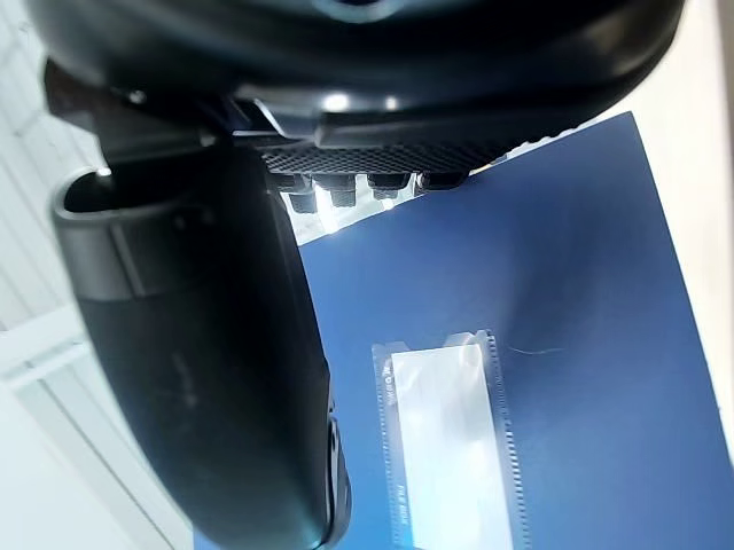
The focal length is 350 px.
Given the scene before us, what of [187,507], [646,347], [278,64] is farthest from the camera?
[646,347]

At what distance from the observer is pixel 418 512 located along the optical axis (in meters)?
0.162

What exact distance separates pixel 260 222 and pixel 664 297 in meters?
0.148

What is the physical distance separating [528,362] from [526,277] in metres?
0.036

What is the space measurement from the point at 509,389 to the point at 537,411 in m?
0.014

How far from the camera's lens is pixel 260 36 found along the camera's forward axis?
4.1 centimetres

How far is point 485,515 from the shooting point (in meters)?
0.152

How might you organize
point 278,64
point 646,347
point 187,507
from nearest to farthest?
point 278,64 → point 187,507 → point 646,347

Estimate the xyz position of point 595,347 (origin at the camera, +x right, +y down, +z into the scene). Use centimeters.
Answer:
(8.8, 2.7, 13.7)

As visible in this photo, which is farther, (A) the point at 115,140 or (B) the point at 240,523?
(B) the point at 240,523

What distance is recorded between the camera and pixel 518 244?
0.144 m

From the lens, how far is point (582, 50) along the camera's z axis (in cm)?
4.7

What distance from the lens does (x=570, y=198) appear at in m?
0.137

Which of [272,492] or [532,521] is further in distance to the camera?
[532,521]

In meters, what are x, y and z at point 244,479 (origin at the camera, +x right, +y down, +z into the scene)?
(-0.026, 0.040, 0.069)

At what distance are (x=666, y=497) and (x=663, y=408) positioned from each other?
0.035m

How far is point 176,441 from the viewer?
0.060m

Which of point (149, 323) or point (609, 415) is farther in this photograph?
point (609, 415)

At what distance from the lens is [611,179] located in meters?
0.133

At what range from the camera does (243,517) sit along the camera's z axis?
0.075 metres

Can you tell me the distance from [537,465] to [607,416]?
0.114 ft

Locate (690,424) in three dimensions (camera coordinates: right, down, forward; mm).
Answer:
(120, 55, 130)
